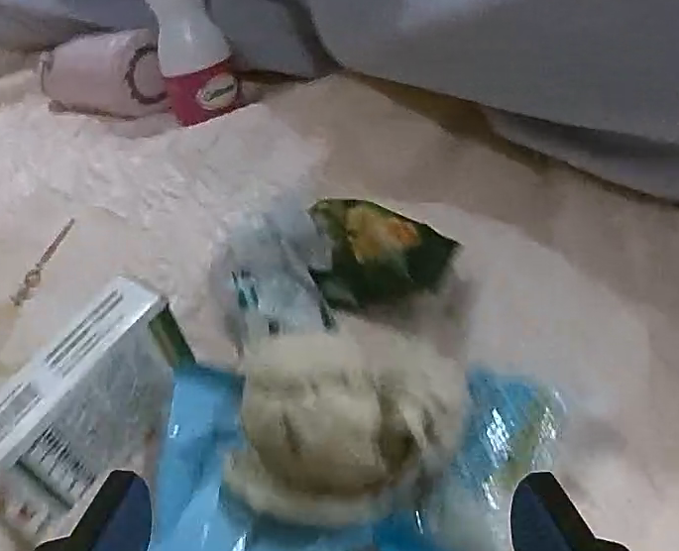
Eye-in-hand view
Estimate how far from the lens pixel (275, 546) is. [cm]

Its depth is about 16.4 centimetres.

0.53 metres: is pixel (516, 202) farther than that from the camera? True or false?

false

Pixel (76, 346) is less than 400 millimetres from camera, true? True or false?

true

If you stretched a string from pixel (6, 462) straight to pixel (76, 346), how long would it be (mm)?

Estimated: 48 millimetres.

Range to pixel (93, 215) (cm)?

About 33.1 centimetres from the camera.

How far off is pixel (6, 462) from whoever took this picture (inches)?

Estimated at 6.7 inches.

